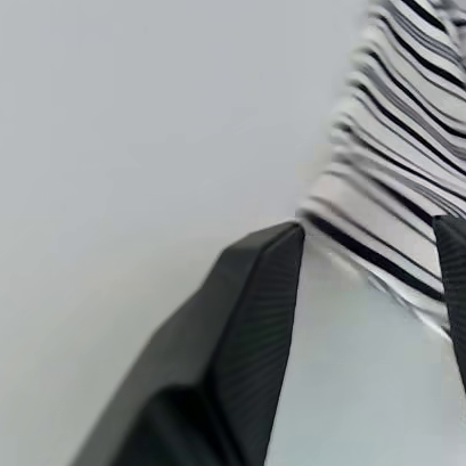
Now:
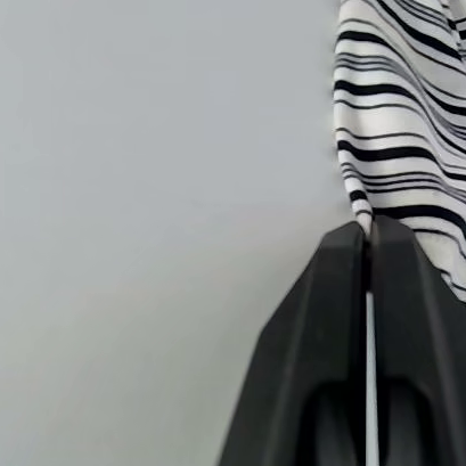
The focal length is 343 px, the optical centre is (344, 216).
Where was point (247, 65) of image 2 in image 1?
[314, 73]
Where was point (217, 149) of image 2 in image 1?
[288, 143]
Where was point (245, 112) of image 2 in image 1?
[311, 113]
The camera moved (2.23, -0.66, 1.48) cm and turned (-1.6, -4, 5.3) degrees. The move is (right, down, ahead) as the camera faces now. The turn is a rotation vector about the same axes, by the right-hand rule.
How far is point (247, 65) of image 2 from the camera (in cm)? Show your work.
In image 1: (314, 73)
Lens distortion: small
With the camera's turn undone = (314, 73) rotated by (1.6, 4, -5.3) degrees = (324, 65)
Parallax in x = 324 - 247 = 77 px
Pixels from centre = 324 - 344 = -20 px
Depth = (focal length * move right - pixels from centre * move ahead) / parallax = (343 * 2.23 - (-20) * 1.48) / 77 = (764.89 - (-29.6)) / 77 = 794.49 / 77 = 10.3 cm
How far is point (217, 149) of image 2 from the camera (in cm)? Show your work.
In image 1: (288, 143)
Lens distortion: small
With the camera's turn undone = (288, 143) rotated by (1.6, 4, -5.3) degrees = (305, 138)
Parallax in x = 305 - 217 = 88 px
Pixels from centre = 305 - 344 = -39 px
Depth = (focal length * move right - pixels from centre * move ahead) / parallax = (343 * 2.23 - (-39) * 1.48) / 88 = (764.89 - (-57.72)) / 88 = 822.61 / 88 = 9.3 cm
